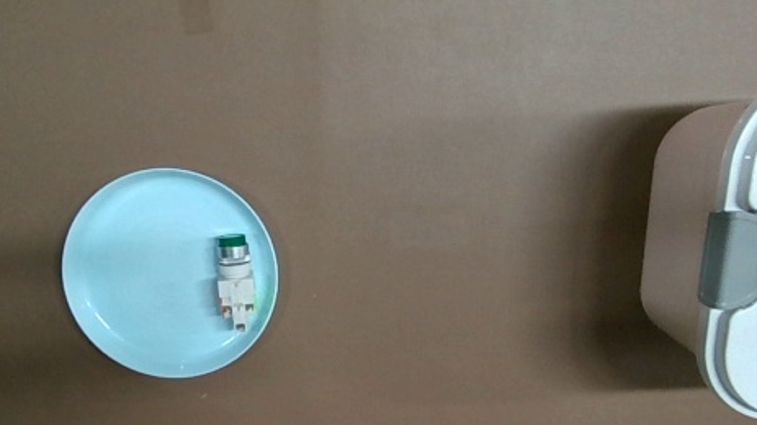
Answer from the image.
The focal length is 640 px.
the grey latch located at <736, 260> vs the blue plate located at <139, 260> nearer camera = grey latch
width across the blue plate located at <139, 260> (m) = 0.184
